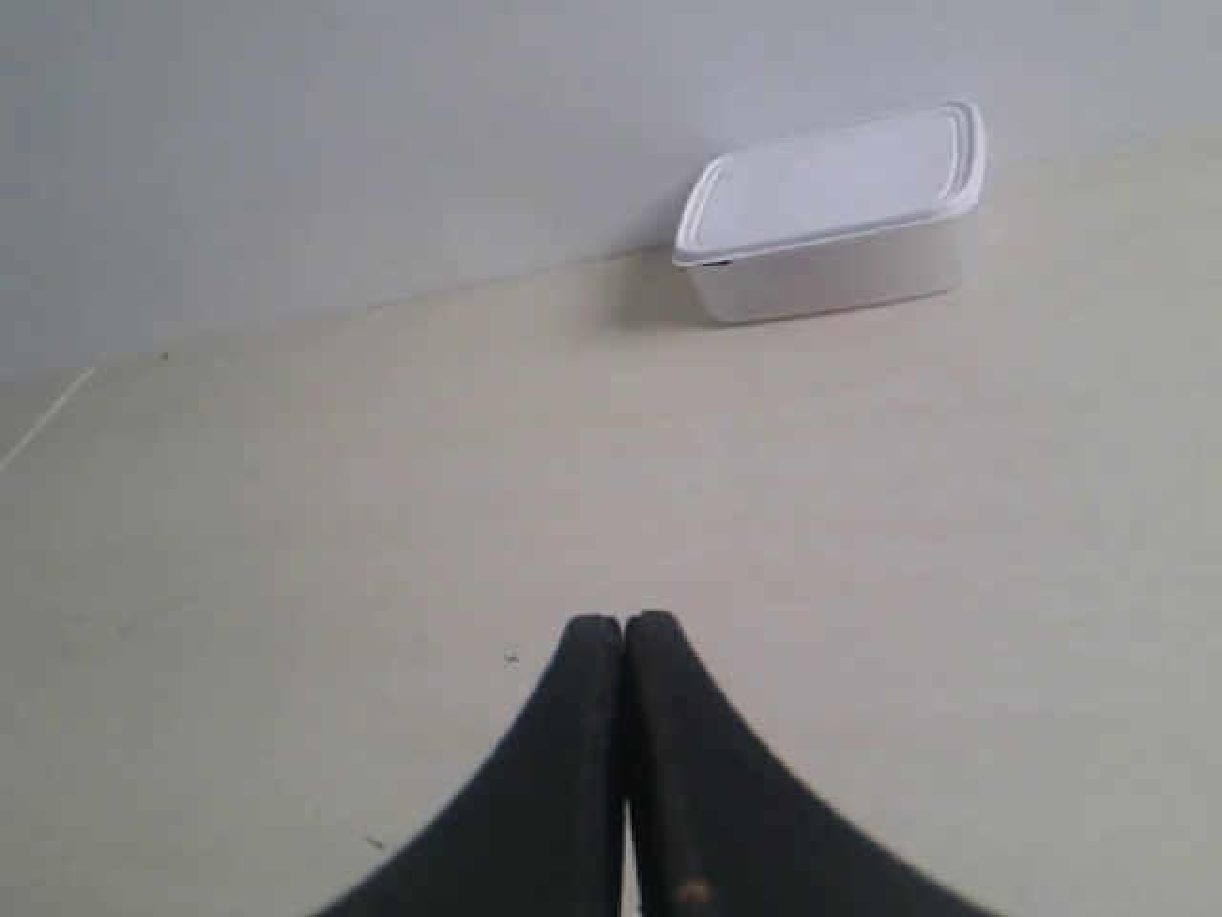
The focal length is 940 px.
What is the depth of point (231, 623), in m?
0.607
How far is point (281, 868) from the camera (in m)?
0.454
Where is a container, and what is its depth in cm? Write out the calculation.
Position in the image: (842, 218)
Endpoints: (674, 248), (980, 191)
Size in pixels = √((980 - 674)² + (248 - 191)²) = 311 px
Actual size ≈ 18.4 cm
Depth = focal length × actual size / size in pixels = 940 × 18.4 / 311 = 55.6 cm
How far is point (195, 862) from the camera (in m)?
0.478
